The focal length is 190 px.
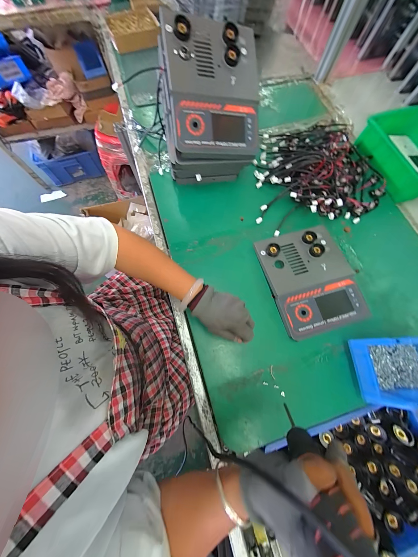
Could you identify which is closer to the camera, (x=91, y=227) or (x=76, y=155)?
(x=91, y=227)

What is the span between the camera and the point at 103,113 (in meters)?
0.97

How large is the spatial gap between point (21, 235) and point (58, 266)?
0.150 ft

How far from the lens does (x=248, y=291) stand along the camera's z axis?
42.8 cm

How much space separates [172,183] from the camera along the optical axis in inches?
20.51

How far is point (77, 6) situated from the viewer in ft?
2.49

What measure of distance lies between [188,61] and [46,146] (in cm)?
141.4

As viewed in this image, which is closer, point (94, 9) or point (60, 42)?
point (94, 9)

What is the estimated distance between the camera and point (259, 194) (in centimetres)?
49.5

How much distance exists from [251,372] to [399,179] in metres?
0.61

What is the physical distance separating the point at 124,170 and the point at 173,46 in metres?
1.16

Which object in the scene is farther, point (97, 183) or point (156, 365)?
point (97, 183)

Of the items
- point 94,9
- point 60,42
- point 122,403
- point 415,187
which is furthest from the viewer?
point 60,42

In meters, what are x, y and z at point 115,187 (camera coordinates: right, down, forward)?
(-0.585, -0.572, 1.187)

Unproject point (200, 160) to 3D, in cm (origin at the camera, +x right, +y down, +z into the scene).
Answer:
(-1.7, -24.7, 39.7)

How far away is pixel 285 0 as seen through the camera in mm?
665

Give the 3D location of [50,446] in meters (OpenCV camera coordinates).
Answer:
(-0.140, 0.148, 0.168)

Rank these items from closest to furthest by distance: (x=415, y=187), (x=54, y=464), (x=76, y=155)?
1. (x=54, y=464)
2. (x=415, y=187)
3. (x=76, y=155)

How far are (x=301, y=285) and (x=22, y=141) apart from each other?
1673mm

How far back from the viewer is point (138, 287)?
1.770ft

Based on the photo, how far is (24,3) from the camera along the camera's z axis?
29.27 inches

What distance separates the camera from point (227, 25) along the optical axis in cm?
34.8
